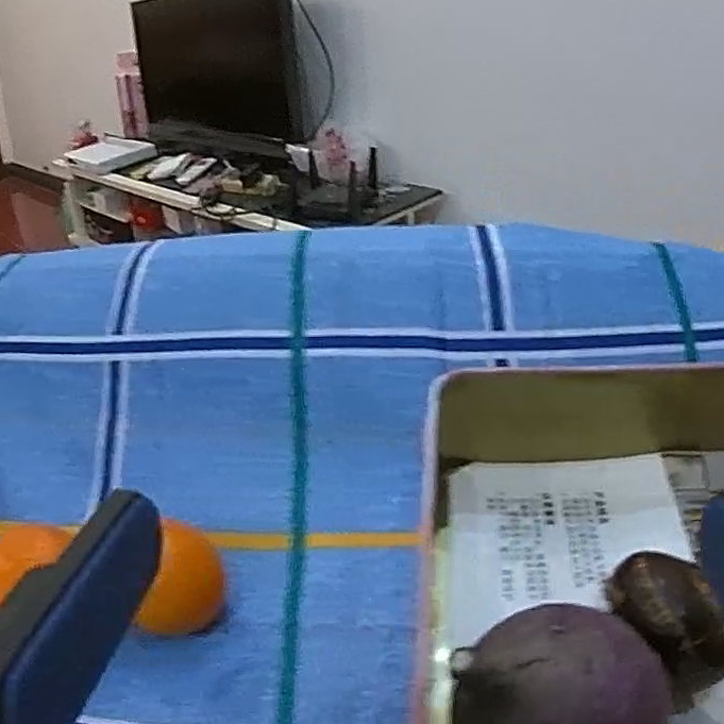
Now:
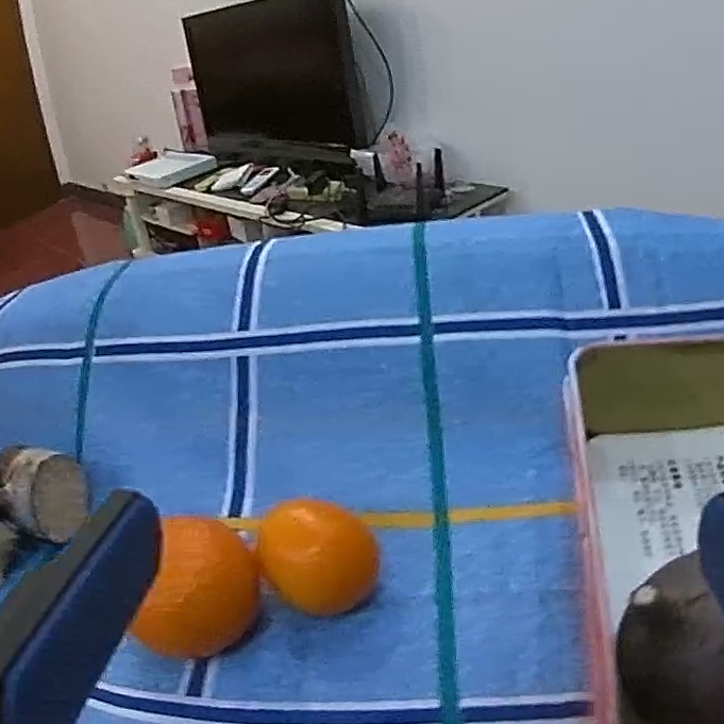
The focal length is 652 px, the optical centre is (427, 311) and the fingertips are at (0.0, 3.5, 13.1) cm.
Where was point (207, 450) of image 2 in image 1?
[76, 456]
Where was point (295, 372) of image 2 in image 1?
[167, 380]
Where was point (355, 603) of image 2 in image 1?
[201, 625]
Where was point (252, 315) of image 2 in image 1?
[128, 318]
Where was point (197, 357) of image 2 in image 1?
[72, 360]
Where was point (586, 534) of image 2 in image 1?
[424, 574]
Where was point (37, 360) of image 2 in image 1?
out of view
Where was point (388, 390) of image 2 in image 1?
[259, 404]
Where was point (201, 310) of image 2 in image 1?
[81, 311]
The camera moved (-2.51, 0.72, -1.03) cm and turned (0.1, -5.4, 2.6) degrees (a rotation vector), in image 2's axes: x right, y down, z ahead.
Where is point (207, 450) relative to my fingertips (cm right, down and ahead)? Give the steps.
In image 1: (76, 456)
Lens distortion: too large to triangulate
Depth ≈ 24.9 cm
Right of the camera ≈ -8.9 cm
Down from the camera ≈ 5.6 cm
From the fingertips = (right, down, depth) - fingertips = (-8.9, 5.6, 24.9) - (0.0, 3.5, 13.1) = (-8.9, 2.1, 11.8) cm
Between the fingers? no
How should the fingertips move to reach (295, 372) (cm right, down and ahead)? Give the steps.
In image 1: (167, 380)
Lens distortion: too large to triangulate
Depth ≈ 26.2 cm
Right of the camera = (x - centre x) × depth / focal length = (295 - 427) × 26.2 / 652 = -5.3 cm
Down from the camera = (y - centre y) × depth / focal length = (372 - 311) × 26.2 / 652 = 2.5 cm
From the fingertips = (right, down, depth) - fingertips = (-5.3, 2.5, 26.2) - (0.0, 3.5, 13.1) = (-5.3, -1.0, 13.1) cm
Between the fingers? no
